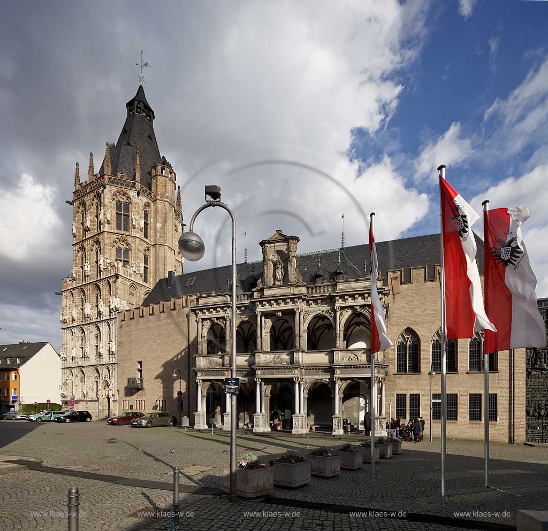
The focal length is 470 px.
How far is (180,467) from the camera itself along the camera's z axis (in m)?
17.3

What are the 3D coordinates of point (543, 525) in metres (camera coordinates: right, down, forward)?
(4.57, 4.42, 7.95)

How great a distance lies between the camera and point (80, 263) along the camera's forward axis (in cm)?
5878

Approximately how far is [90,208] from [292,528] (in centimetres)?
5492

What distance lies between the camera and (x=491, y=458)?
21.0 meters

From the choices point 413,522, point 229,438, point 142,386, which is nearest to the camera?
point 413,522

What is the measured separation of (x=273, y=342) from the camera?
3956 cm

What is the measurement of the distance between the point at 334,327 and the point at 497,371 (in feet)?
34.8

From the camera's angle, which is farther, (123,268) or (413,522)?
(123,268)

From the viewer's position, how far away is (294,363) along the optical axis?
107 ft

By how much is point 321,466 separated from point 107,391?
42001 millimetres

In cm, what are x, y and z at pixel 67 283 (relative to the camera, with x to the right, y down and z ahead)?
(-2604, 229, 5897)

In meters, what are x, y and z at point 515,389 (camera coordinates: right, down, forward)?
(14.60, 7.52, 28.38)

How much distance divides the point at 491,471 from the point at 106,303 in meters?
45.3

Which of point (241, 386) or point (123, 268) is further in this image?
point (123, 268)

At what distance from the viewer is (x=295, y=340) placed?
3362 cm

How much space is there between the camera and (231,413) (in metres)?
11.7

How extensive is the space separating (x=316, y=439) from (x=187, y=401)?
56.3ft

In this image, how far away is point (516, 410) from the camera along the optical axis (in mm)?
28297

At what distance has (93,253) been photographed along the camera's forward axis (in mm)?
56812

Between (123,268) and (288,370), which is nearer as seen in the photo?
(288,370)

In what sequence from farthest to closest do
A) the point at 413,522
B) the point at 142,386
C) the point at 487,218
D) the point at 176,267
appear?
the point at 176,267 > the point at 142,386 > the point at 487,218 > the point at 413,522

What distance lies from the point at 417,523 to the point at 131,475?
31.6 feet
